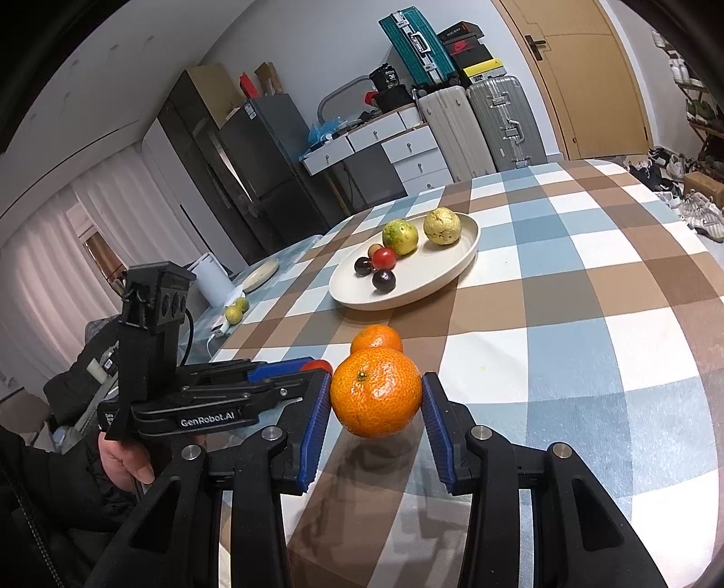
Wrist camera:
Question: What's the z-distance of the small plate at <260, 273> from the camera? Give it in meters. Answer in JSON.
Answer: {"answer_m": 1.042}

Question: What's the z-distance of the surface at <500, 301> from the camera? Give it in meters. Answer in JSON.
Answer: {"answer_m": 0.230}

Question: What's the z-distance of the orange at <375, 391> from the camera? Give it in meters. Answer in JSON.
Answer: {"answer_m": 0.106}

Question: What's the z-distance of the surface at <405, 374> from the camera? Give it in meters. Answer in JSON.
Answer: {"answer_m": 0.113}

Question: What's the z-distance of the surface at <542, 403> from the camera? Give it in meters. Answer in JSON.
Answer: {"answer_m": 0.144}

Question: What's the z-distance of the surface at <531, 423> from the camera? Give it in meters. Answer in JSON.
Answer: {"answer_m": 0.139}

